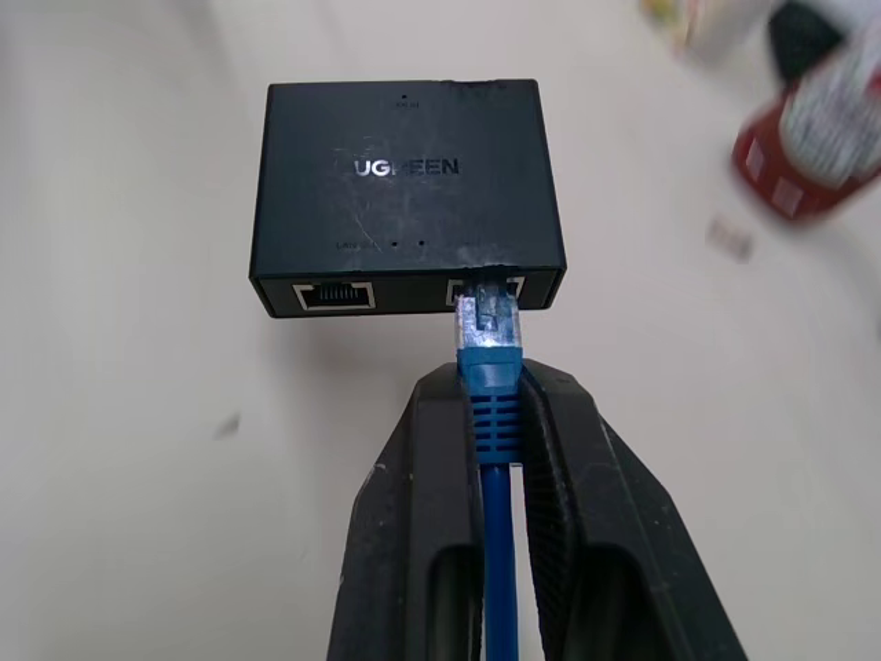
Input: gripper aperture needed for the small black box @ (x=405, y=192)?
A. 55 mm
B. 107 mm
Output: A
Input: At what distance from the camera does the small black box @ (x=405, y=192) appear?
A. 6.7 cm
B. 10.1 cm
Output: B
